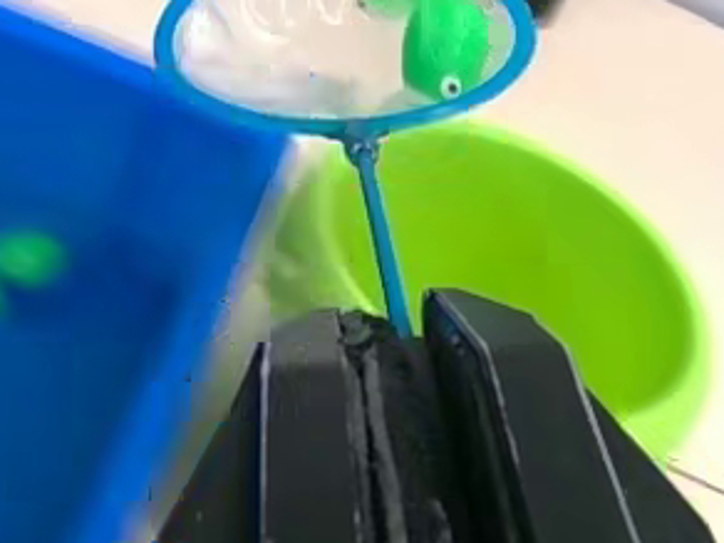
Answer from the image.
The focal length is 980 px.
Relative to the camera, the point at x=308, y=395 sits at a depth of 7.0 cm.
The point at x=454, y=321 lies at roughly 7.9 cm from the camera.
Between the point at x=482, y=529 and the point at x=115, y=479, the lens is nearest to the point at x=482, y=529.
Along the camera's viewing axis, the point at x=21, y=278 is 27.5 cm out.
